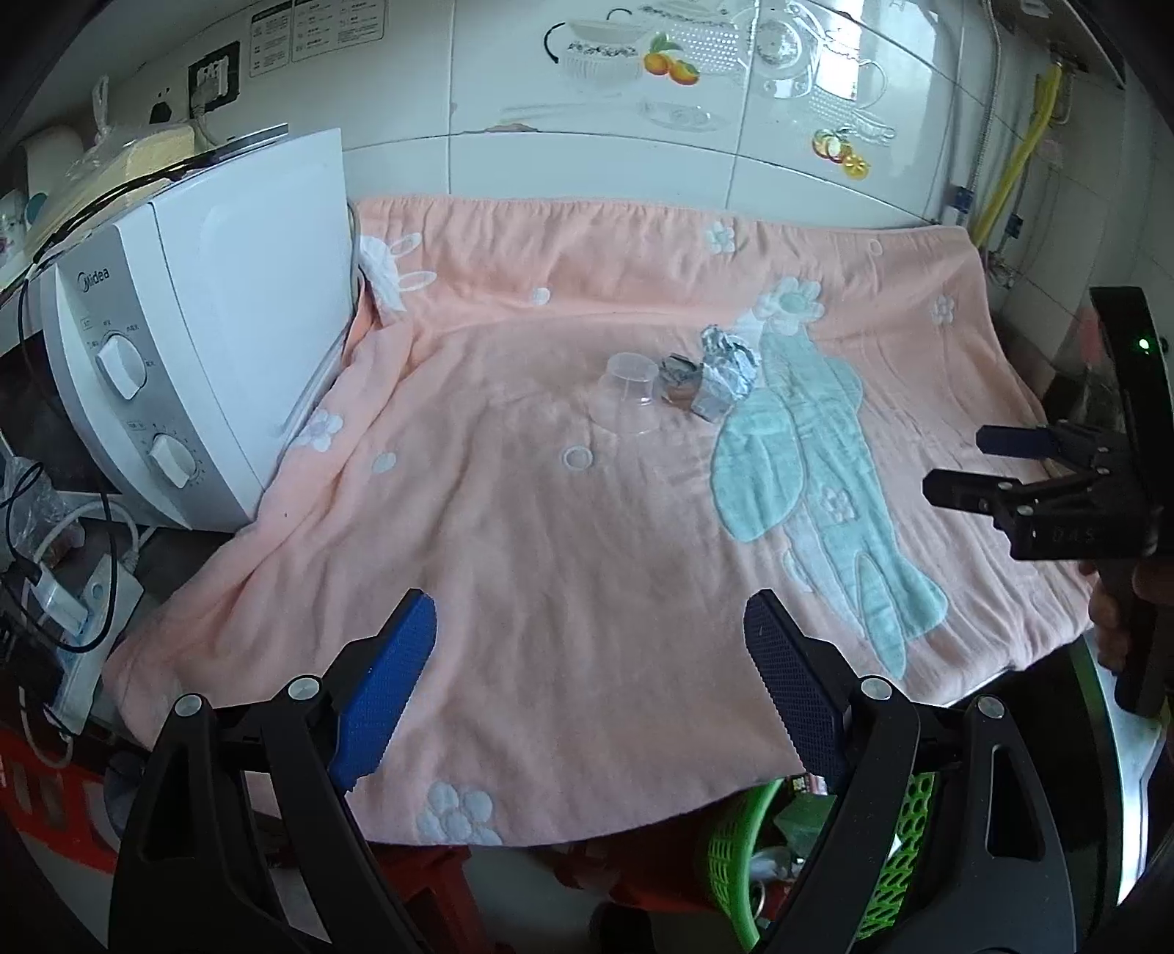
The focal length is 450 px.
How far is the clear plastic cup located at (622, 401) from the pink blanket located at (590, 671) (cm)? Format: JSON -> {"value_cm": 24.6}
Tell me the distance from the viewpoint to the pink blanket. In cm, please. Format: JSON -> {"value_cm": 23.4}
